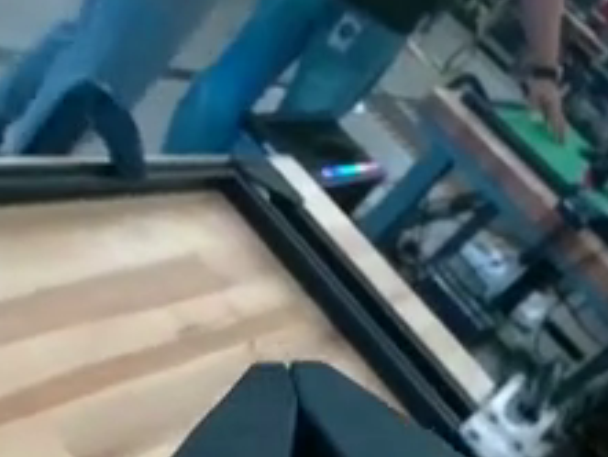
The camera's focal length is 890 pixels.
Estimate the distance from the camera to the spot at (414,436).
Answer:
0.08 m
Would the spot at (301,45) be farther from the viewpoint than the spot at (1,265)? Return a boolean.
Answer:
true
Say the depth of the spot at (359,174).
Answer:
2.09 m
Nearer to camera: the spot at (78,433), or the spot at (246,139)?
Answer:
the spot at (78,433)
